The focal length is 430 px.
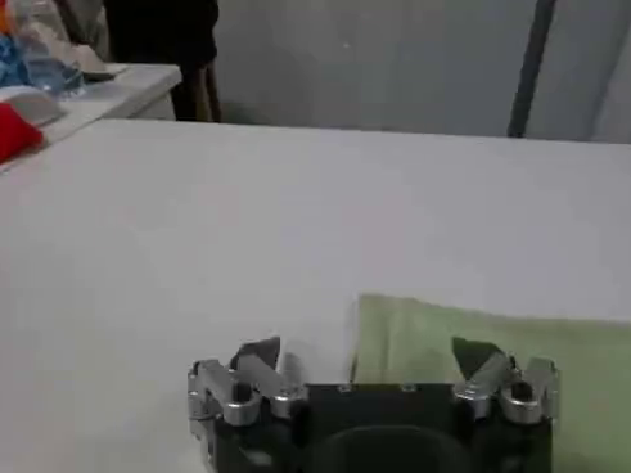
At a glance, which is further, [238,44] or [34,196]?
[238,44]

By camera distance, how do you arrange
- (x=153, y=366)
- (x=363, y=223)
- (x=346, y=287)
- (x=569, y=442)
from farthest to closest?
(x=363, y=223) → (x=346, y=287) → (x=153, y=366) → (x=569, y=442)

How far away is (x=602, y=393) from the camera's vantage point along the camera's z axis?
0.657ft

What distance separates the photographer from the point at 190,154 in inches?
17.72

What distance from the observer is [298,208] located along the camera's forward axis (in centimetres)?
35.8

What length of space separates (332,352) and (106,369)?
119mm

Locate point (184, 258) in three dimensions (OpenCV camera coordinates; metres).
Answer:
(-0.092, 0.016, 0.305)

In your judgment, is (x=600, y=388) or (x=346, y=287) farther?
(x=346, y=287)

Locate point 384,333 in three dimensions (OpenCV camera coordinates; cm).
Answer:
(4.0, 5.5, 23.9)

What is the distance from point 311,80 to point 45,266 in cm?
153.8

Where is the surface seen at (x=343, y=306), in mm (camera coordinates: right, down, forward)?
(18, 43, 261)

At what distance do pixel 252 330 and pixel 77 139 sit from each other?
37.4 cm

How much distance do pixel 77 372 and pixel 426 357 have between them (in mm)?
183

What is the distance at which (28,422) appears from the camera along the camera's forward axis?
8.06 inches

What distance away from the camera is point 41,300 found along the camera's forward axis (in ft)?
0.901

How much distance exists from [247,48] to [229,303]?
161.5 cm

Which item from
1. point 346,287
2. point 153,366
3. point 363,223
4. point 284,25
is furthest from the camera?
point 284,25

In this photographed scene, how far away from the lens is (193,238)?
32.6 cm

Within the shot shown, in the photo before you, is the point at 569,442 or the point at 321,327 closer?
the point at 569,442

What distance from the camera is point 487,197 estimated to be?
14.44 inches

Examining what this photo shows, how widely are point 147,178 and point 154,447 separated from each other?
27.9cm

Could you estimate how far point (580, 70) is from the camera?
1493mm

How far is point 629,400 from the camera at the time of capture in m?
0.196
